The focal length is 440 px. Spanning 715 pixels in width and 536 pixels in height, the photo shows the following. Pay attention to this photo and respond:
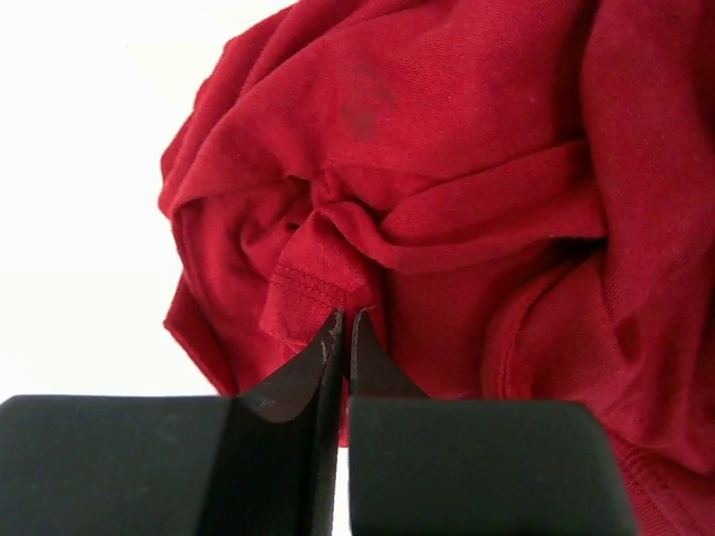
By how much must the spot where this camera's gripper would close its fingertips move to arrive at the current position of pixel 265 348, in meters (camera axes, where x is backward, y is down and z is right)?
(-0.016, 0.013, -0.033)

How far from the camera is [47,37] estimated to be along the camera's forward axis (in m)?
0.27

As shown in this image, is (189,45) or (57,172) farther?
(57,172)

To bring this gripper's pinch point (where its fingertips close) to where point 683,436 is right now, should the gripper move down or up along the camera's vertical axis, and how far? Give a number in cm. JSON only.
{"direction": "down", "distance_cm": 3.1}

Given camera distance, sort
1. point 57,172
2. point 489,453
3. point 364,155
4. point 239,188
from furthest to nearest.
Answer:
point 57,172 → point 239,188 → point 364,155 → point 489,453

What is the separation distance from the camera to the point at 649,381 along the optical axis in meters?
0.12

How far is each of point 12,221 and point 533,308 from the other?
36.2 cm

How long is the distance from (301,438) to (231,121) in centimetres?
11.6

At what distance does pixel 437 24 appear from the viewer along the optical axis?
0.12 meters

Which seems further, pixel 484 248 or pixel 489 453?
pixel 484 248

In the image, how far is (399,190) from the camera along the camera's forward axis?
126mm

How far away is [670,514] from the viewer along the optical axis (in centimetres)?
13.2

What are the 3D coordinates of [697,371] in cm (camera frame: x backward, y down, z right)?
(-12.6, 3.1, 9.6)

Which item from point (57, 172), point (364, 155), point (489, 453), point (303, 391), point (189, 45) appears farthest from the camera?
point (57, 172)

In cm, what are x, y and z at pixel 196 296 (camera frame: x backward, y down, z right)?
(-16.5, 1.2, -6.4)

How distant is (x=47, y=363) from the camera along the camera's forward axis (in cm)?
32.5

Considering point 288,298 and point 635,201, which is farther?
point 288,298

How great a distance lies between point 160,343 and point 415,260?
0.24 m

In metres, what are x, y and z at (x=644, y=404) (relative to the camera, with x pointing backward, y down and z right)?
(-0.126, 0.041, 0.081)

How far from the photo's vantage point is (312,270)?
13.6cm

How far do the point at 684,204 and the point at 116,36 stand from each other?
31.1 cm

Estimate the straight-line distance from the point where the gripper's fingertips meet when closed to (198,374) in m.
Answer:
0.19

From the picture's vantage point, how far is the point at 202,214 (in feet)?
0.52

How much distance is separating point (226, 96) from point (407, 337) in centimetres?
10.7

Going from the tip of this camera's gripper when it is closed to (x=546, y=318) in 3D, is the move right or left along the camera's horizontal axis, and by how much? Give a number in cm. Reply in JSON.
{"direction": "right", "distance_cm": 5.2}

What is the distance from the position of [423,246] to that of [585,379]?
0.05 metres

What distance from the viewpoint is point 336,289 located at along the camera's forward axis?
134mm
